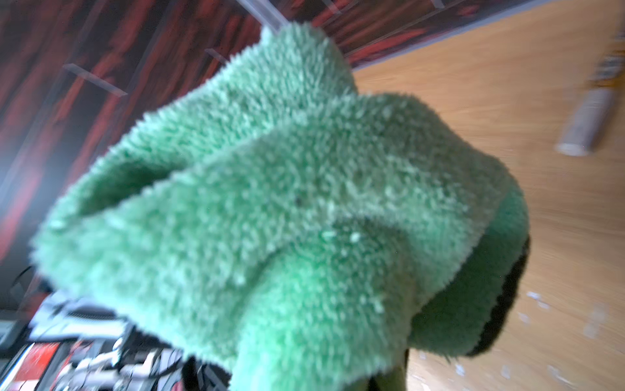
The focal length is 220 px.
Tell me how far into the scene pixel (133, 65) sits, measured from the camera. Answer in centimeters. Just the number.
56.6
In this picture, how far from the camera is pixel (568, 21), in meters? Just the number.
0.307
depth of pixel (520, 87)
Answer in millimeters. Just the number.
322
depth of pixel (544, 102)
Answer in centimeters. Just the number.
29.2
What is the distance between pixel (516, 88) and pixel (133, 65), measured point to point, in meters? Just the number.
0.826
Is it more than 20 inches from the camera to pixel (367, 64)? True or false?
true
